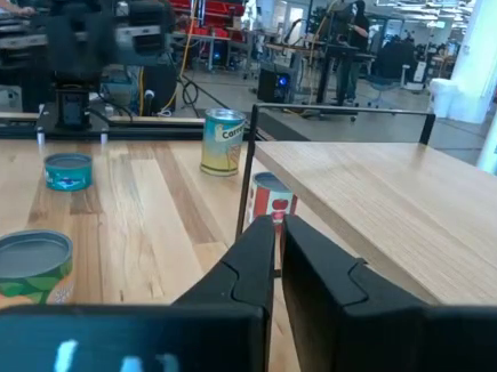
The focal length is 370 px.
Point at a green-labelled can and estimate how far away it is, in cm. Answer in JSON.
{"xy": [69, 167], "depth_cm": 51.2}
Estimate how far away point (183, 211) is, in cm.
47.9
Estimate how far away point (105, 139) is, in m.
0.707
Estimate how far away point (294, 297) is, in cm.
8.5
